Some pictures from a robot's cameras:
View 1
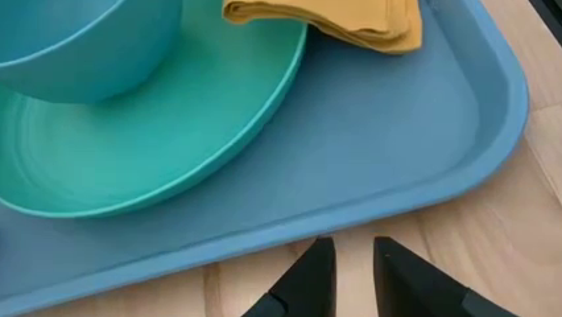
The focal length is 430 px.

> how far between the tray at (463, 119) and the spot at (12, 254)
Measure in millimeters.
That's roughly 288 millimetres.
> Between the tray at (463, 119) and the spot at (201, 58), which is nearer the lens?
The tray at (463, 119) is the nearer one.
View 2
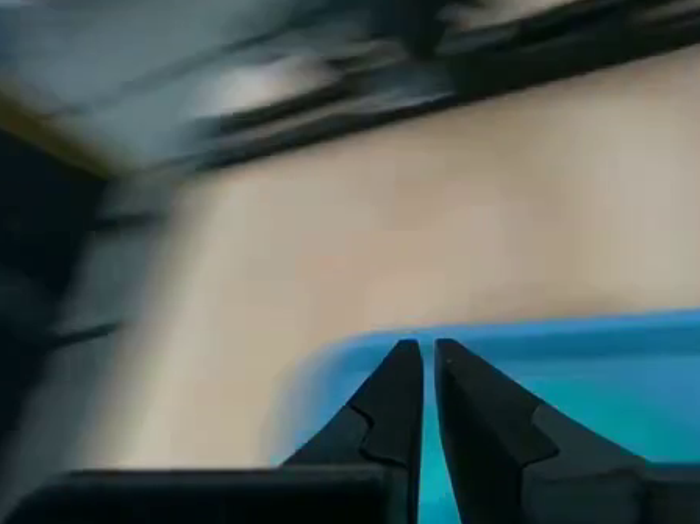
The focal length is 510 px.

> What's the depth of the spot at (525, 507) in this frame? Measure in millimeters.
It's 57 millimetres away.
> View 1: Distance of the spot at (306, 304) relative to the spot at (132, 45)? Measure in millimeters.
Just about 225 millimetres.
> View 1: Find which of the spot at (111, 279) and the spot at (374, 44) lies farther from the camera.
The spot at (374, 44), I'd say.
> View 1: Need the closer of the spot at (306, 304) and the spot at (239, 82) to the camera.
The spot at (306, 304) sits closer.
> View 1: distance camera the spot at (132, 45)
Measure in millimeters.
The camera is 255 millimetres from the spot at (132, 45).
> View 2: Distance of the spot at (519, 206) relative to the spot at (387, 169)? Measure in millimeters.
Close to 145 millimetres.
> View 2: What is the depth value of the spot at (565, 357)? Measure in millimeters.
Close to 318 millimetres.
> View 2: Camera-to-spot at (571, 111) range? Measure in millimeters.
Approximately 409 millimetres.
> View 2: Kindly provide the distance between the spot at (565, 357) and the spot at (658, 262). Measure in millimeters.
It comes to 86 millimetres.
